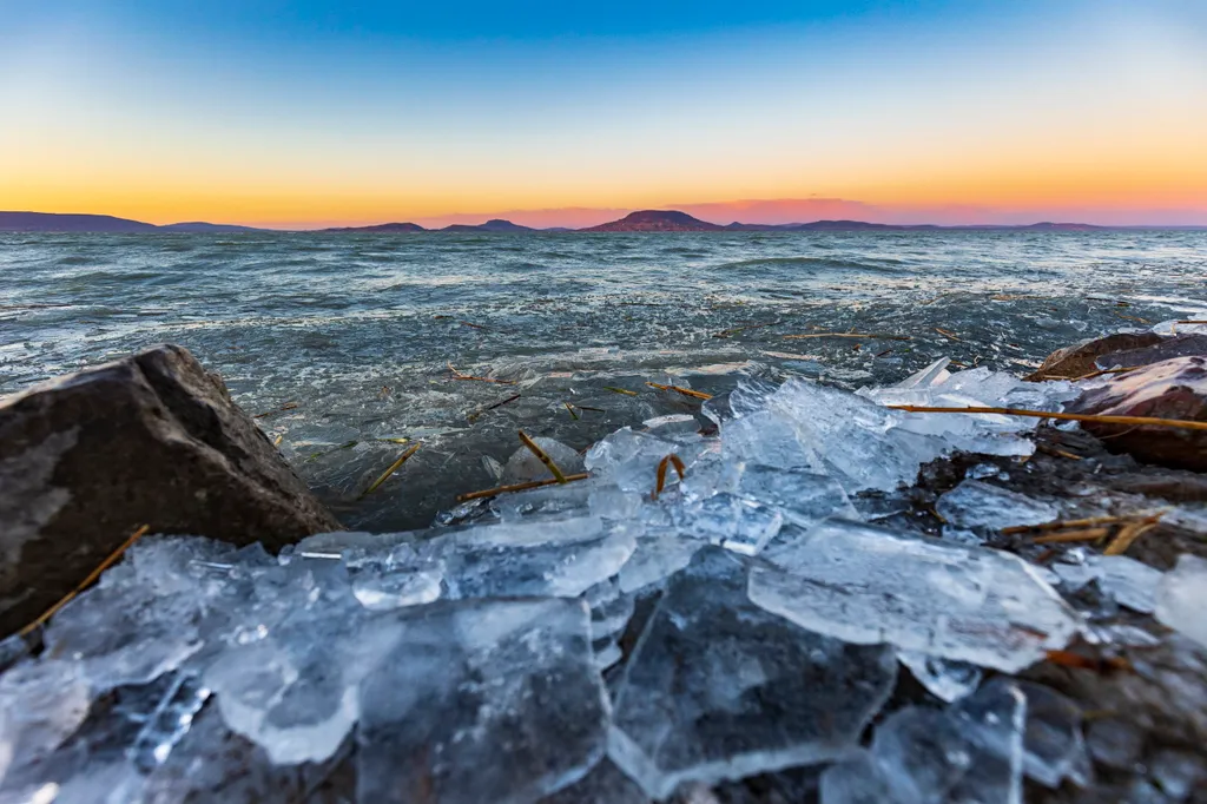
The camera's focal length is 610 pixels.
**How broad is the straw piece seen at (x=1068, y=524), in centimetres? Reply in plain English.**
Probably around 0.8 centimeters.

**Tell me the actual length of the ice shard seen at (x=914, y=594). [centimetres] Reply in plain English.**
It's 21.8 centimeters long.

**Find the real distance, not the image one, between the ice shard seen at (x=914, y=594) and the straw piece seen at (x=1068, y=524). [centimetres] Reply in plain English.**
Best guess: 17.7 centimeters.

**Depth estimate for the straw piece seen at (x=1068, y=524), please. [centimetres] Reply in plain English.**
48.0 centimeters.

